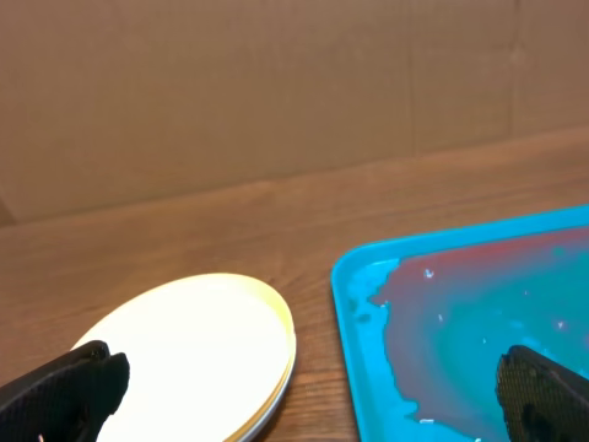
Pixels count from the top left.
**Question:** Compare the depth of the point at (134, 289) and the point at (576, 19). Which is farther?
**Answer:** I'd go with the point at (576, 19).

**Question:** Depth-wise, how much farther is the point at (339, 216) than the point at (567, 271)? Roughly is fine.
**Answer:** Depth difference is 158mm.

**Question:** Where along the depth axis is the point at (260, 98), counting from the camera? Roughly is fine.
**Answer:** The point at (260, 98) sits about 573mm away.

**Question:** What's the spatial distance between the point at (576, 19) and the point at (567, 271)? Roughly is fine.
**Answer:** Around 406mm, point to point.

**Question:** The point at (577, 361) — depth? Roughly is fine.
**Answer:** 253mm or so.

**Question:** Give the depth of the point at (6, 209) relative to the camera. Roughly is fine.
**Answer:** It's roughly 660mm from the lens.

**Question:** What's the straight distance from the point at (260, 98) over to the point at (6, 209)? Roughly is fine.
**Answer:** Roughly 456mm.

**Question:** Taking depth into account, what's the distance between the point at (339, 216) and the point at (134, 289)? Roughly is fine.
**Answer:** Best guess: 244mm.

